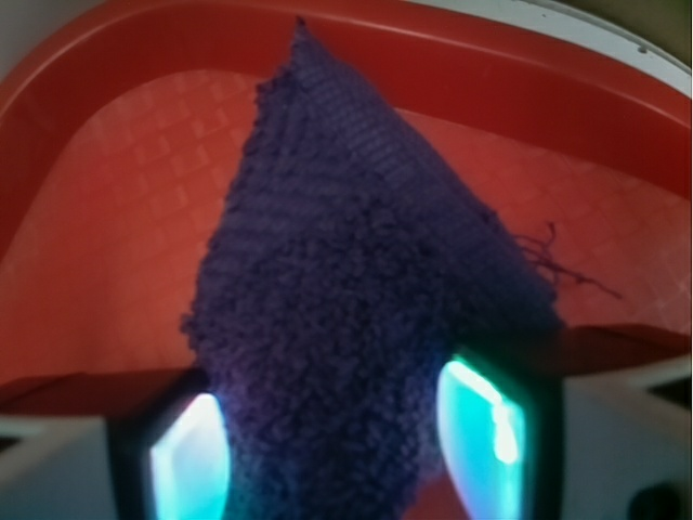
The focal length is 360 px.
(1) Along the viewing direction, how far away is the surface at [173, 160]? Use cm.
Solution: I'd say 8.8 centimeters.
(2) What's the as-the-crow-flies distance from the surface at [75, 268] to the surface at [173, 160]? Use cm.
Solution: Around 3.6 centimeters, point to point.
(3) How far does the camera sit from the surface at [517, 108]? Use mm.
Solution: Looks like 78 millimeters.
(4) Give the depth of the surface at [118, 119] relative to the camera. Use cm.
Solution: I'd estimate 9.3 centimeters.
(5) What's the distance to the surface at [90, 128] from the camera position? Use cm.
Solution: I'd say 9.3 centimeters.
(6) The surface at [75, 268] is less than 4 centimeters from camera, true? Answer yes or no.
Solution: No.
